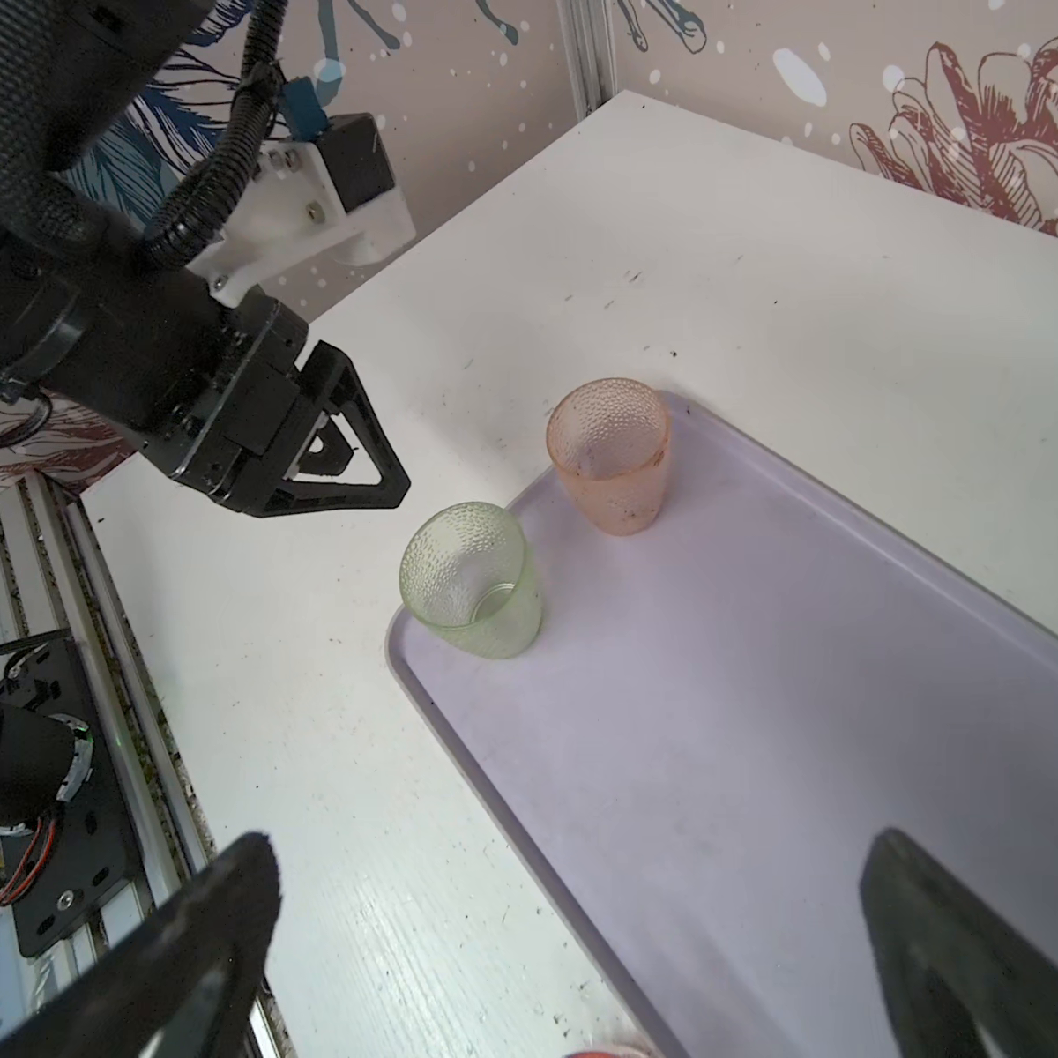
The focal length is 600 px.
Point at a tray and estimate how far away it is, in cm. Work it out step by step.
Pixel: (771, 689)
Endpoints: (636, 1014), (934, 558)
Size in the image = sqrt((934 - 636)**2 + (1014 - 558)**2) = 545 px
Real size ~ 27.3 cm
Depth = focal length * real size / size in the image = 600 * 27.3 / 545 = 30.1 cm
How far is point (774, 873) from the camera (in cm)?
29.1
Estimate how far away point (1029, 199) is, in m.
0.47
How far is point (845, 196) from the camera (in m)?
0.53
